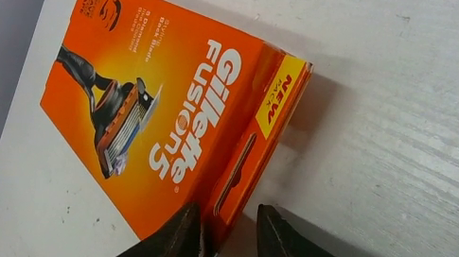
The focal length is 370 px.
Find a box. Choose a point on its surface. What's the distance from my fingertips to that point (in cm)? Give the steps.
Where the fingertips would meet: at (221, 206), depth: about 14.9 cm
Box: at (172, 103), depth: about 16.3 cm
Forward = object depth - fingertip depth = 16.3 - 14.9 = 1.4 cm
Right of the fingertips: about -2.2 cm
Down from the fingertips: about -4.3 cm
Total distance = sqrt(forward^2 + right^2 + down^2) = sqrt(1.4^2 + (-2.2)^2 + (-4.3)^2) = 5.0 cm
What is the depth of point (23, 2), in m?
0.397
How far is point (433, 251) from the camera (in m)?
0.110
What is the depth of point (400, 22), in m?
0.126
